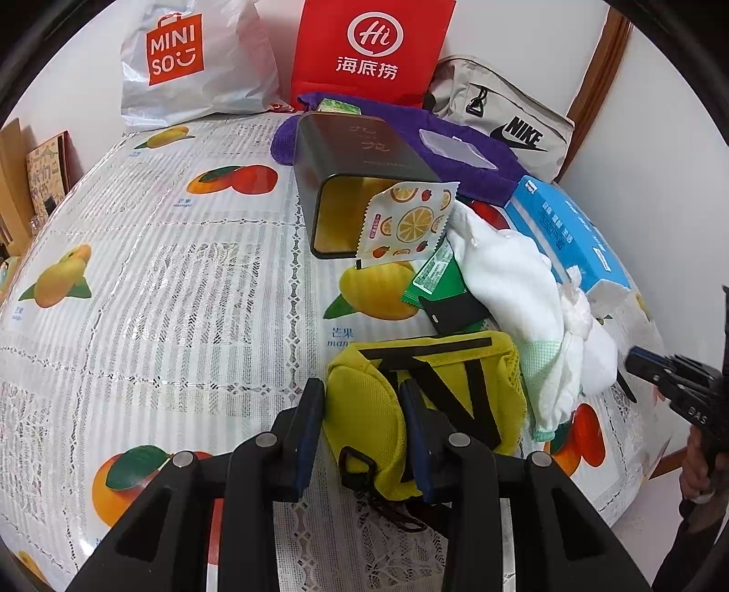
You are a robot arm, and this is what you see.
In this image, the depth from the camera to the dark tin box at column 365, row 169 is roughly 13.6 cm.
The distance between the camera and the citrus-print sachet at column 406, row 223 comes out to 16.1 cm.
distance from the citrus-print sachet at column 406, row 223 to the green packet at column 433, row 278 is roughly 4.3 cm
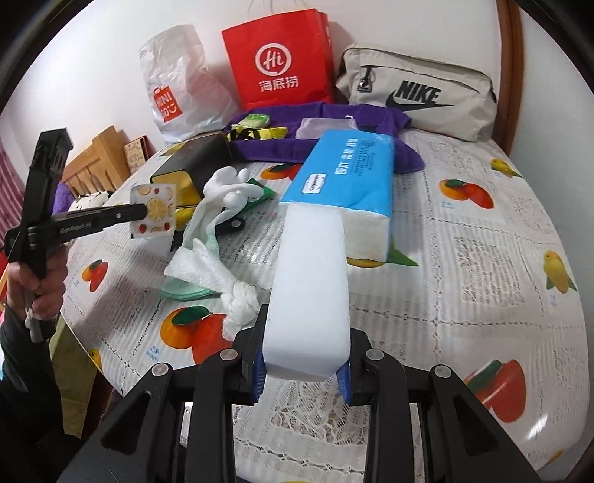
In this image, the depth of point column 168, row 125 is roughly 47.4 cm.
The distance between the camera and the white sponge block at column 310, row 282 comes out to 9.5 cm.
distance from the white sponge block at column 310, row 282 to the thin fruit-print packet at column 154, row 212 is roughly 21.6 cm
